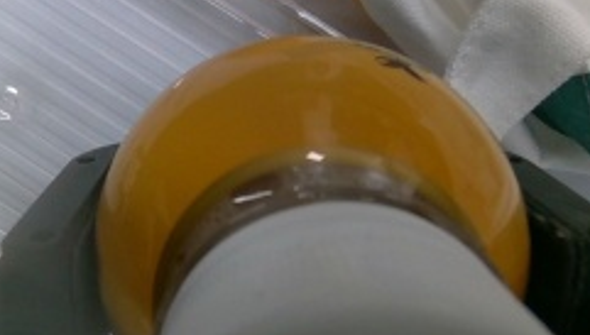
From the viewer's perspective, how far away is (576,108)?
13.2cm

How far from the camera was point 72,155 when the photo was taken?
0.653 ft

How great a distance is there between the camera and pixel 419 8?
13.0 cm

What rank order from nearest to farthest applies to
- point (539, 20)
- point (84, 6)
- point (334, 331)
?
point (334, 331) < point (539, 20) < point (84, 6)

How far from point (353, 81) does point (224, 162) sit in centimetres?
2.3

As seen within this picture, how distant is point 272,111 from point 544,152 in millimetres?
114

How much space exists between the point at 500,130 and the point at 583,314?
0.061m

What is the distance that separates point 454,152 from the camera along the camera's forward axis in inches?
3.20

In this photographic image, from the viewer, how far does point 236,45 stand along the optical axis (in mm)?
193

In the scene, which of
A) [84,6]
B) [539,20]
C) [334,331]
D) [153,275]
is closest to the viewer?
[334,331]

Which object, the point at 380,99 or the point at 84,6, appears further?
the point at 84,6

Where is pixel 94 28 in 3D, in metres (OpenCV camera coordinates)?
(-0.075, -0.052, 0.191)

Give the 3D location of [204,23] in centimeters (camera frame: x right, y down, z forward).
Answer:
(-3.4, -5.3, 19.2)

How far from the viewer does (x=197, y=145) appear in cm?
7.5

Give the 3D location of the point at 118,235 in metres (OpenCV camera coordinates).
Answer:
(-0.026, 0.010, 0.078)

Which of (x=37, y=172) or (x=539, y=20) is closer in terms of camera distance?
(x=539, y=20)

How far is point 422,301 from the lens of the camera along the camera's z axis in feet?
0.177

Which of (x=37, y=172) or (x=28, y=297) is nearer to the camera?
(x=28, y=297)

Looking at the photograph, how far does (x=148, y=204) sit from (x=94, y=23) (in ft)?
0.461

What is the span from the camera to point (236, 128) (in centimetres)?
7.5

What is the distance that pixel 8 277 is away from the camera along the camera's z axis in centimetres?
6.9

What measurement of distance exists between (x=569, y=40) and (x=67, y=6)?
164 mm

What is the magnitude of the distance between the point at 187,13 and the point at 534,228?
14.5cm
